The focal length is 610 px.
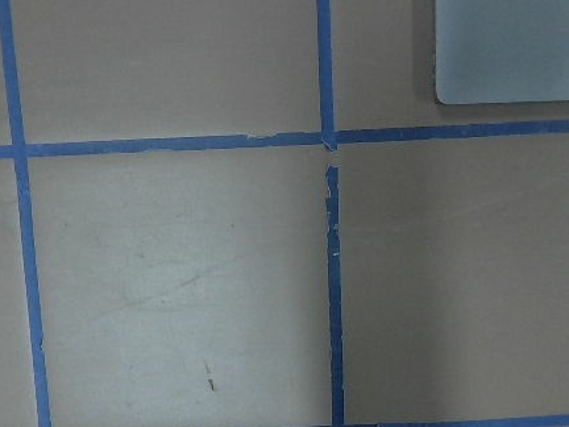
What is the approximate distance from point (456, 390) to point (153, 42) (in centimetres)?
36.5

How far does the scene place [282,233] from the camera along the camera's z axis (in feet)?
1.58

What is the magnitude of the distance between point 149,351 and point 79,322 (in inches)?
2.39

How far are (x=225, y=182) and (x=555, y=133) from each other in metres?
0.26

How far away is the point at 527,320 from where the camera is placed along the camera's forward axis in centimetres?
49.3

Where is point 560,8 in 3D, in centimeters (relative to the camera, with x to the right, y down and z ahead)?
(20.3, -15.1, 46.4)

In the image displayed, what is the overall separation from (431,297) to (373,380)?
0.271 ft

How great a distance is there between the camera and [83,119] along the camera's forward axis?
472 millimetres

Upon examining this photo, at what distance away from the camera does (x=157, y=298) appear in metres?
0.48

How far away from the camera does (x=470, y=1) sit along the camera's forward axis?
0.46 meters

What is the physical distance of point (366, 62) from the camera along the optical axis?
0.47 meters

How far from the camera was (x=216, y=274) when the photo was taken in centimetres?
48.4

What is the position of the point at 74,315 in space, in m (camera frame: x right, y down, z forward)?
(-0.169, 0.082, 0.484)

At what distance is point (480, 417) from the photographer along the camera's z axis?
0.50 metres

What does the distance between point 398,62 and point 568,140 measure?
14.5cm

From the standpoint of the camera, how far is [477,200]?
1.586ft

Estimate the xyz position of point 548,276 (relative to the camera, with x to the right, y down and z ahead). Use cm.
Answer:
(21.0, 5.0, 49.0)

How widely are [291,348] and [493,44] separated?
0.28 metres
